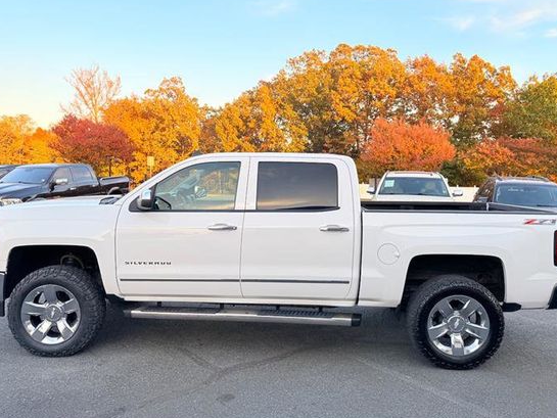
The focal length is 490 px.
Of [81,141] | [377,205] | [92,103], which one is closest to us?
[377,205]

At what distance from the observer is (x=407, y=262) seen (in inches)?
171

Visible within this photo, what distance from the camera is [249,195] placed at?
177 inches

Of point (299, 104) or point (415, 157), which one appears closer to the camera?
point (415, 157)

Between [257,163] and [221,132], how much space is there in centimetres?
2985

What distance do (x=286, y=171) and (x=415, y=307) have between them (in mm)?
1697

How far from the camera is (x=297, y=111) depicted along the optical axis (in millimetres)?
40503

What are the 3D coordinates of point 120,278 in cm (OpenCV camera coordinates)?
(-146, 64, 449)

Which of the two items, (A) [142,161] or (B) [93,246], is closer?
(B) [93,246]

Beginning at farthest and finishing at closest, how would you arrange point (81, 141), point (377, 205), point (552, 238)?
point (81, 141), point (377, 205), point (552, 238)

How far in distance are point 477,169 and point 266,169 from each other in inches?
939

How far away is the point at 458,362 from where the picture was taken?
14.2 feet

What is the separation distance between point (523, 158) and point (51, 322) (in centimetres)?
2311

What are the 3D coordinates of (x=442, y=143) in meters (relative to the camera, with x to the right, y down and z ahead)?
(9.00, -3.60, 26.69)

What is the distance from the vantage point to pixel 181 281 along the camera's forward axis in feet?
14.7

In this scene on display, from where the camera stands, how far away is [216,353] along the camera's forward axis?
469cm

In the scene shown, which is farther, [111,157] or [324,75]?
[324,75]

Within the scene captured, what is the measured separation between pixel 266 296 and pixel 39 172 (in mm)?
10359

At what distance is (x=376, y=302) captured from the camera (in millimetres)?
4421

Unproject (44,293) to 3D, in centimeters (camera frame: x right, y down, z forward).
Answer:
(-219, 79, 455)

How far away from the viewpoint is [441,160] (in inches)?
1047

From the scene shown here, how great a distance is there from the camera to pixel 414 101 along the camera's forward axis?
38.4m

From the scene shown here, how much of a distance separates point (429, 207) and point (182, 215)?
9.25ft
